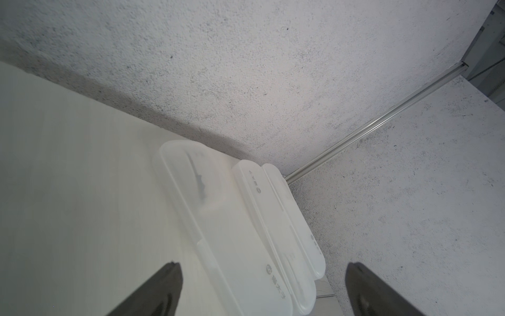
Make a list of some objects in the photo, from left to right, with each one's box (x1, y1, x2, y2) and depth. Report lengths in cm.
white plastic case: [153, 140, 293, 316], 19.9 cm
white plastic case: [232, 160, 316, 315], 26.5 cm
white plastic case: [262, 164, 326, 279], 31.7 cm

